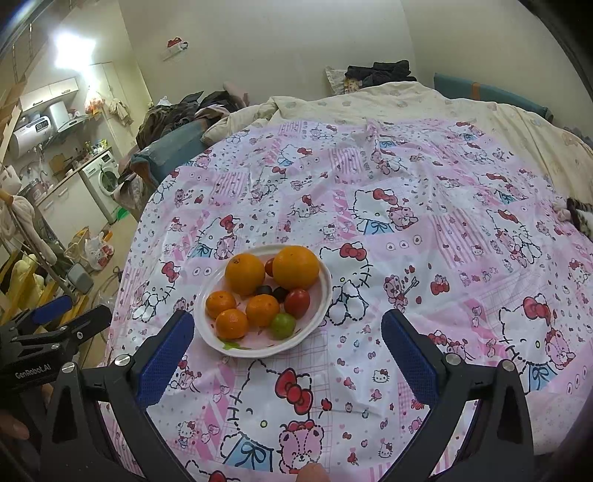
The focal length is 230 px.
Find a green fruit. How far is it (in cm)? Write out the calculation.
Location: (282, 325)
Edges: (272, 321), (293, 332)
Span in pixels = √((293 − 272)² + (332 − 321)²) = 24 px
Physical span ≈ 2.9 cm
Depth = focal length × physical span / span in pixels = 230 × 2.9 / 24 = 27.8 cm
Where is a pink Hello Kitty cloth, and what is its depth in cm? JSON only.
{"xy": [423, 218], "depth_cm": 32.3}
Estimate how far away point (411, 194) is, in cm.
39.0
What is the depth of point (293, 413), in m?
0.192
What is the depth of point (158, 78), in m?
1.173
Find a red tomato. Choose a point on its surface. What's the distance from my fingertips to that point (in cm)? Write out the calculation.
Where the fingertips would meet: pixel (289, 310), depth ≈ 12.9 cm
Red tomato: pixel (297, 301), depth ≈ 28.1 cm
Ahead = object depth − fingertip depth = 28.1 − 12.9 = 15.2 cm
Right of the fingertips ≈ 1.1 cm
Down from the fingertips ≈ 3.2 cm
Distance = √(ahead² + right² + down²) = √(15.2² + 1.1² + 3.2²) = 15.6 cm
